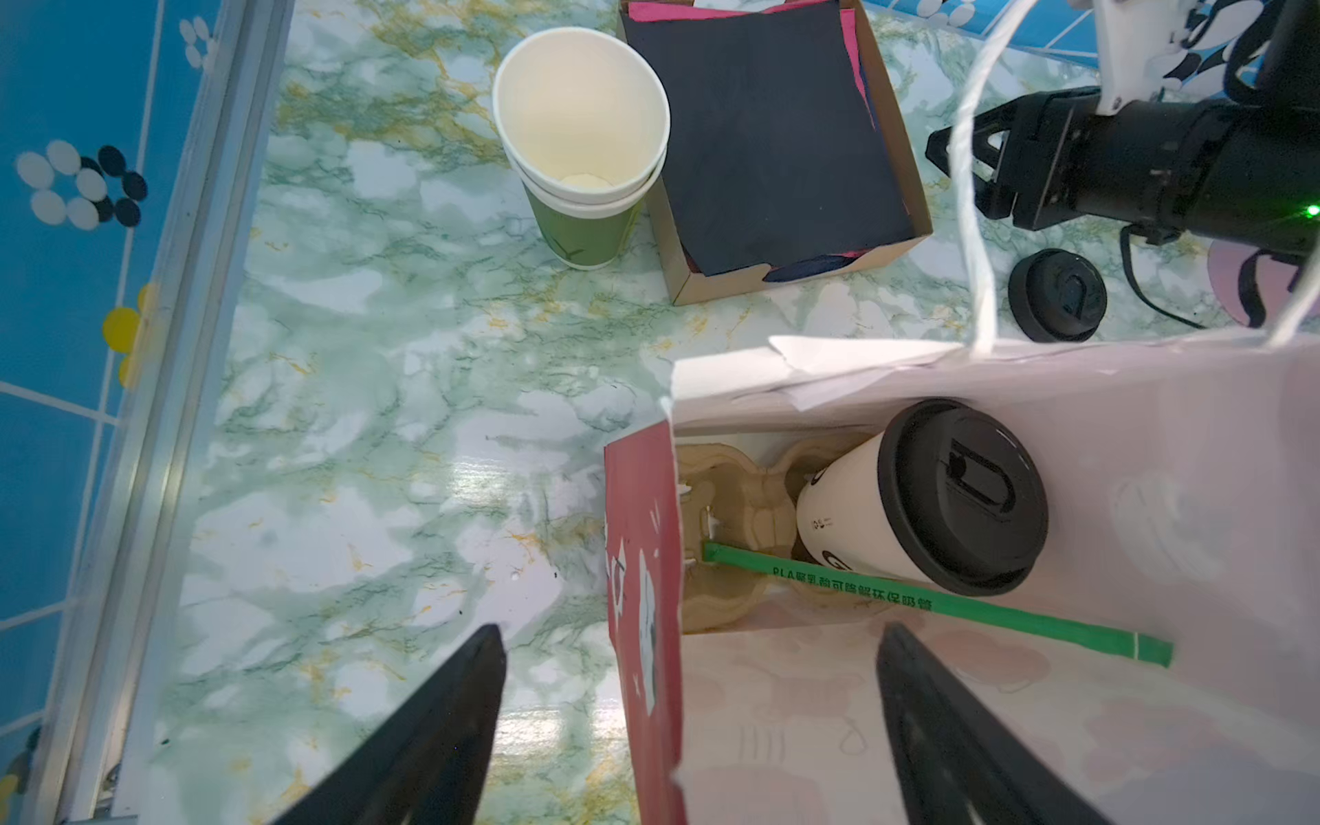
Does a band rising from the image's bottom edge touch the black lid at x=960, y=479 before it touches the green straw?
no
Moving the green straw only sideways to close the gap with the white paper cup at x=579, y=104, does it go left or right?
left
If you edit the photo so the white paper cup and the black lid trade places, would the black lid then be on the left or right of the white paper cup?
left
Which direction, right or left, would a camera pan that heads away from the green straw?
left
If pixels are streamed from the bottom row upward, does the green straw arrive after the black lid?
no
